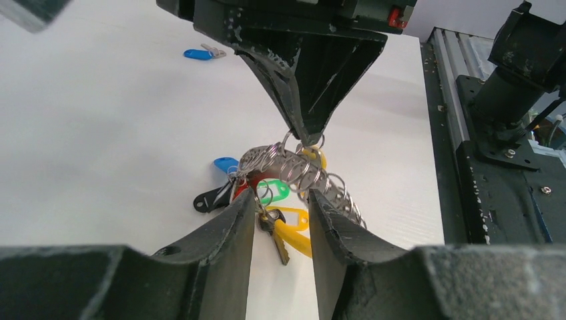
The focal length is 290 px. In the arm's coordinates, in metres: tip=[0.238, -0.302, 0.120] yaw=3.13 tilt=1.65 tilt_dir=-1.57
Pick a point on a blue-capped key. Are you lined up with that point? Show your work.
Blue-capped key: pixel (201, 55)
Spot straight below the gripper: (271, 280)
Gap right in the image ~ -0.121 m
Gap up in the image ~ 0.344 m
Image right, in the arm's axes = (cos(yaw), sin(yaw)) = (cos(3.13), sin(3.13)) = (-1.000, 0.012)
Image up, in the arm's axes = (-sin(yaw), cos(yaw)) = (-0.012, -1.000)
Move = gap right * image right + gap up * image up = -0.121 * (-1.000, 0.012) + 0.344 * (-0.012, -1.000) = (0.117, -0.345) m
Target = tip + move = (0.238, -0.302) + (0.117, -0.345) = (0.355, -0.647) m
Length of the move = sqrt(0.117**2 + (-0.345)**2) = 0.364 m
Lined up (within 0.02 m)? 0.364 >= 0.02, so no
